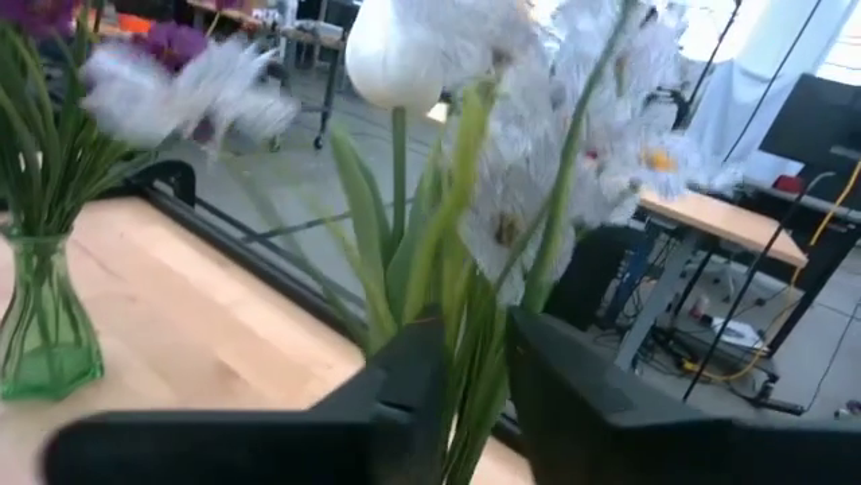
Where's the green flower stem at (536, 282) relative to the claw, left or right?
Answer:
right
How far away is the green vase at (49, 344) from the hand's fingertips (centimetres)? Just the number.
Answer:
34.7
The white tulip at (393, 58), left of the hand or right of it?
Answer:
left
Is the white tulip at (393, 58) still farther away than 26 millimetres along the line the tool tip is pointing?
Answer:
yes
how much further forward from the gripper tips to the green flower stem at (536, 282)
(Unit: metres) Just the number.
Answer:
0.006
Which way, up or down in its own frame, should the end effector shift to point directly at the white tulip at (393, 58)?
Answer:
up
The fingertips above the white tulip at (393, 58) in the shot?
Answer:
no
